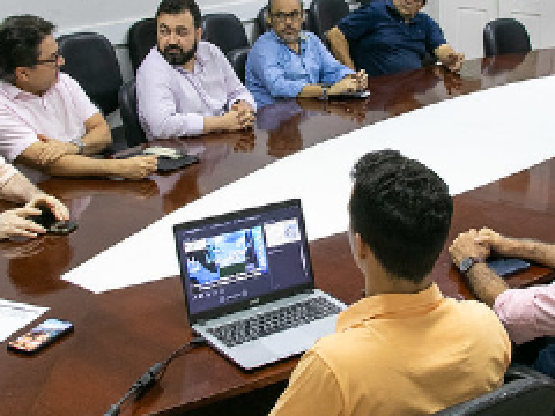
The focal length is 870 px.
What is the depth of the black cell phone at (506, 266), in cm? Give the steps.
Edge pixels: (487, 265), (530, 265)
Real span parallel to the image plane ≈ 11.0 cm
Span in the image = 530 - 487 = 43 px
Depth = focal length * real span / span in the image = 870 * 11.0 / 43 = 222.6 cm
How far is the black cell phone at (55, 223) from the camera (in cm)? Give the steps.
Edge pixels: (40, 210), (77, 227)
Real span parallel to the image plane ≈ 11.3 cm
Span in the image = sqrt((77 - 40)^2 + (227 - 210)^2) = 41 px
Depth = focal length * real span / span in the image = 870 * 11.3 / 41 = 239.8 cm
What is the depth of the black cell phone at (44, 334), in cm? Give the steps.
Edge pixels: (15, 352), (67, 320)
Real span parallel to the image plane ≈ 12.9 cm
Span in the image = sqrt((67 - 15)^2 + (352 - 320)^2) = 61 px
Depth = focal length * real span / span in the image = 870 * 12.9 / 61 = 184.0 cm
